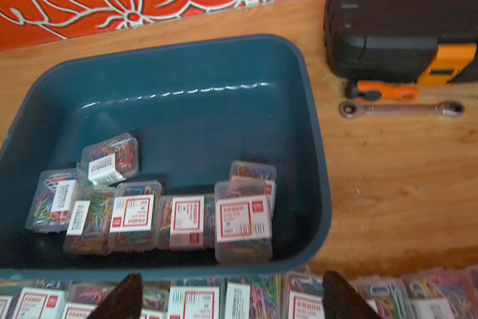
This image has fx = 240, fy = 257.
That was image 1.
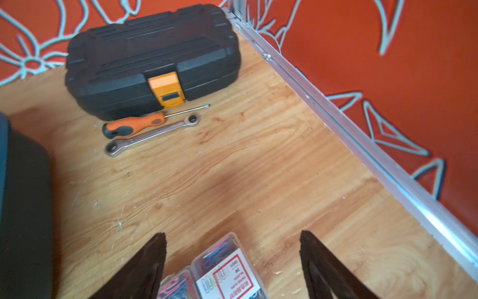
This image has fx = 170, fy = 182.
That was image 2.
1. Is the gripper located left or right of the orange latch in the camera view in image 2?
right
